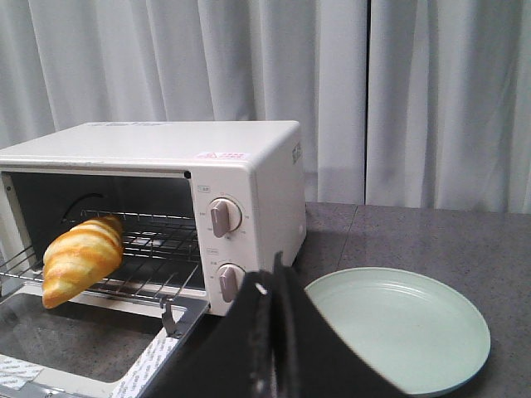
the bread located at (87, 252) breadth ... 7 cm
